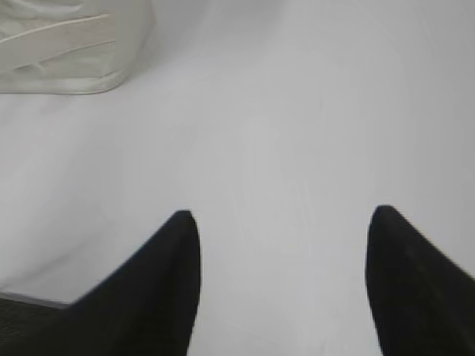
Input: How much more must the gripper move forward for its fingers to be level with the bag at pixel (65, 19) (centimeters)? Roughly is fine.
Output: 27 cm more.
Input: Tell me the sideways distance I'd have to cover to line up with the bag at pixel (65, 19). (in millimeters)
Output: Looks like 157 mm to the left.
